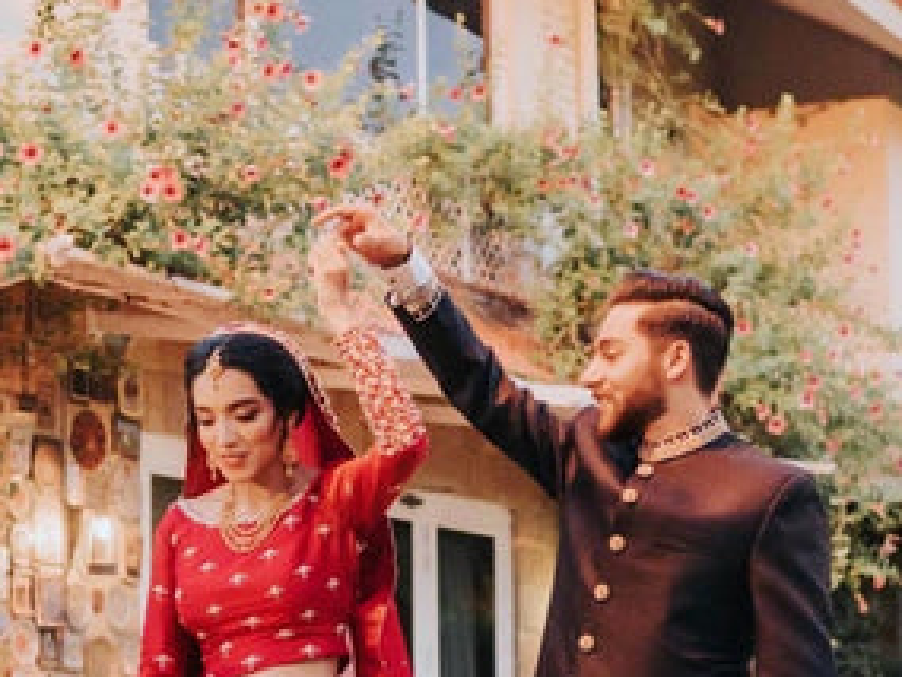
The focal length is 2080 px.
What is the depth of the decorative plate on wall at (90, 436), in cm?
850.8
